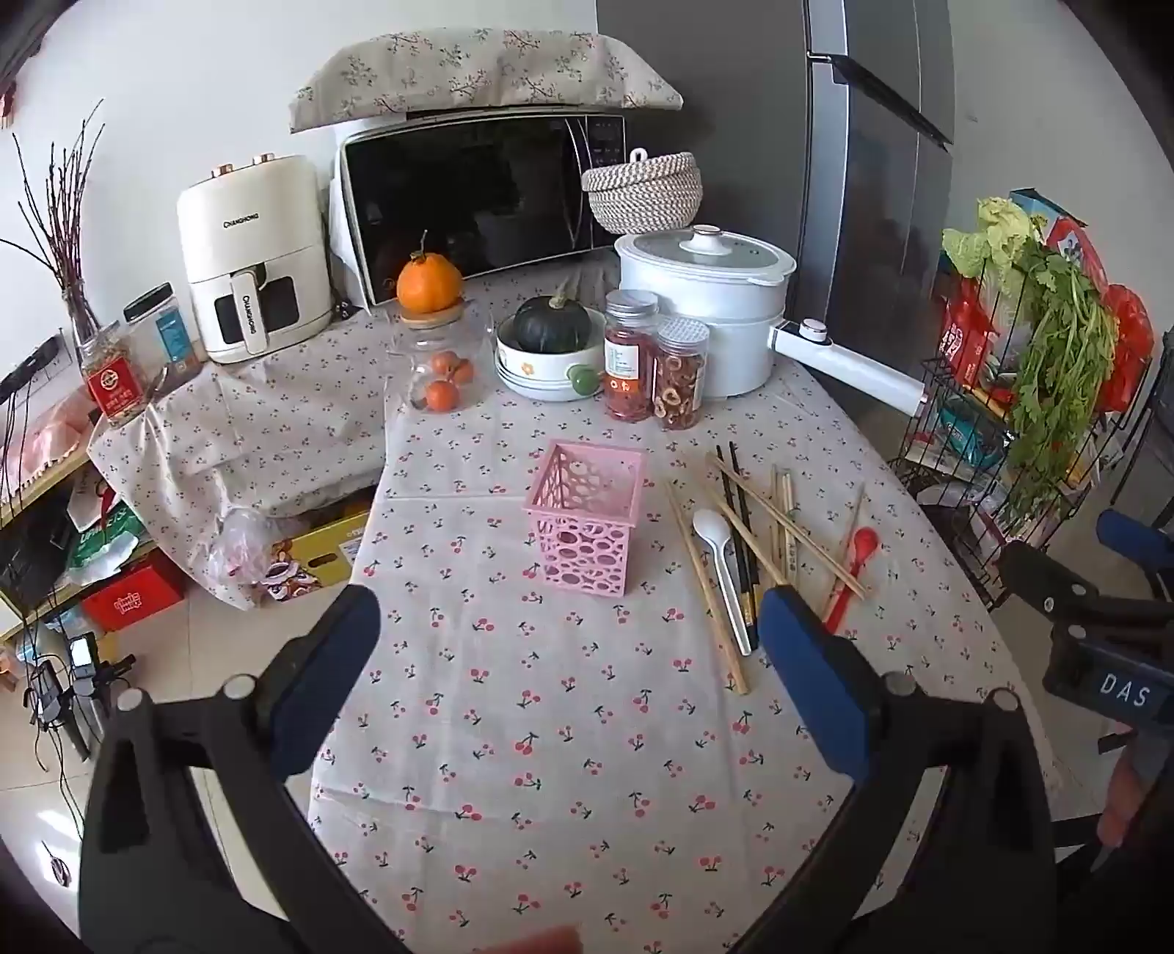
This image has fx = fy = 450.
I'm curious how long the holder at (588, 525) is. (in centimeters) No need to be exact. Answer in JSON.
=> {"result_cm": 12}
